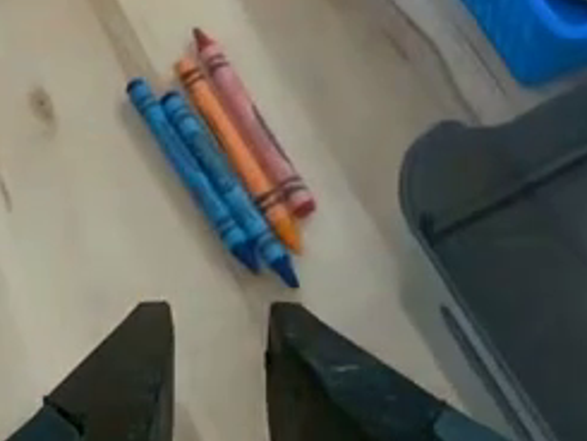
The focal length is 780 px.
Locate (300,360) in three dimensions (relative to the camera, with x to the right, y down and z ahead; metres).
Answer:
(0.000, 0.016, 0.090)

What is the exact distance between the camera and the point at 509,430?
0.263 metres

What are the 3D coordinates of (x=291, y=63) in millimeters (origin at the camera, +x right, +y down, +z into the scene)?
(-2, -62, 313)

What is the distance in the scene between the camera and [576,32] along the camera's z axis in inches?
9.82

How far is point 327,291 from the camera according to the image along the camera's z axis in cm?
27.9

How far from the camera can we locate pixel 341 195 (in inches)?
11.52

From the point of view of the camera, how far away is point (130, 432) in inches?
2.66

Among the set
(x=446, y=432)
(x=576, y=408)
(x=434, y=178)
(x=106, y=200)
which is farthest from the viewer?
(x=106, y=200)

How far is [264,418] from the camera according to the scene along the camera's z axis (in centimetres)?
26.3

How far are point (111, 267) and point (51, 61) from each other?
0.096 meters

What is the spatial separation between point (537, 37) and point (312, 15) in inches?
3.61

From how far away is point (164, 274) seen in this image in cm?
28.1

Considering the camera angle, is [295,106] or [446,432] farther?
[295,106]

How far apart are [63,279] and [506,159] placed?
0.165 meters

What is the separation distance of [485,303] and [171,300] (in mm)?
107

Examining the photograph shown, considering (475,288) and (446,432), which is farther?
(475,288)

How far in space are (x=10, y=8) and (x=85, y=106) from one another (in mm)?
63

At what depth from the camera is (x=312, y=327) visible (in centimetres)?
9.9

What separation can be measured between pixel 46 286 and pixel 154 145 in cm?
6.9

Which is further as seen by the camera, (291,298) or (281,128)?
(281,128)

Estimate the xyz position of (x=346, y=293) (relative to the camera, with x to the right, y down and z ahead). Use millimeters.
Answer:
(17, 25, 279)

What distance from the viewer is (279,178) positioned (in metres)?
0.288

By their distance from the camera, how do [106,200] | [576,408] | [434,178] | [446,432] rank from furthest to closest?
[106,200], [576,408], [434,178], [446,432]
